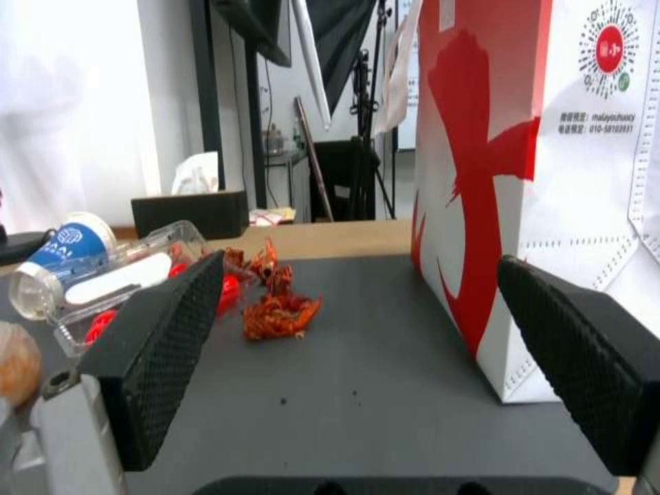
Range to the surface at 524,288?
10.4 centimeters
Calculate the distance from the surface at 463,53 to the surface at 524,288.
23.5 centimeters
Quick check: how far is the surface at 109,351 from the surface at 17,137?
104.6 centimeters
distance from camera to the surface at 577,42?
19.8 centimeters
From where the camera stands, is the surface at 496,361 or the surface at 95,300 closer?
the surface at 496,361
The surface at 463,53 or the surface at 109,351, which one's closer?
the surface at 109,351
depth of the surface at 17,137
80.1 centimeters
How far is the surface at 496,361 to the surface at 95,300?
46.0 centimeters
